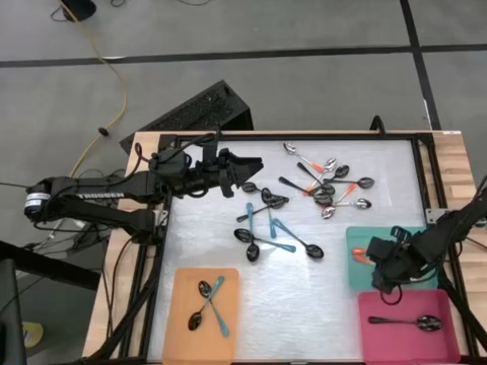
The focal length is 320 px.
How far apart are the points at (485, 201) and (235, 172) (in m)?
0.53
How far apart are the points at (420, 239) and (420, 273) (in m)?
0.08
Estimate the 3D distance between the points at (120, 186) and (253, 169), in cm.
29.2
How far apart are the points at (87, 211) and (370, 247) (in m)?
0.71
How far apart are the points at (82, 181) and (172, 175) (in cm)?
21.1
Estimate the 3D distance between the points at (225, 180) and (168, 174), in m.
0.11
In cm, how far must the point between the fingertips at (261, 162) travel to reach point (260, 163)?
2.2
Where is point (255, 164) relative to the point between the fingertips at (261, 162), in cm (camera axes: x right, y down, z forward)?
-1.1, 0.6, -2.7
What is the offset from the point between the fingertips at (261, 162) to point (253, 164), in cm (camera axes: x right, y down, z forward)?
-1.6, 0.6, -2.9
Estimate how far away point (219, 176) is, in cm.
65.6
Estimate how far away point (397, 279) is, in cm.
72.7
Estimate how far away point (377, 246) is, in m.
0.84
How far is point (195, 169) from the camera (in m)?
0.72
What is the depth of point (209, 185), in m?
0.73
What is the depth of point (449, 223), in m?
0.69
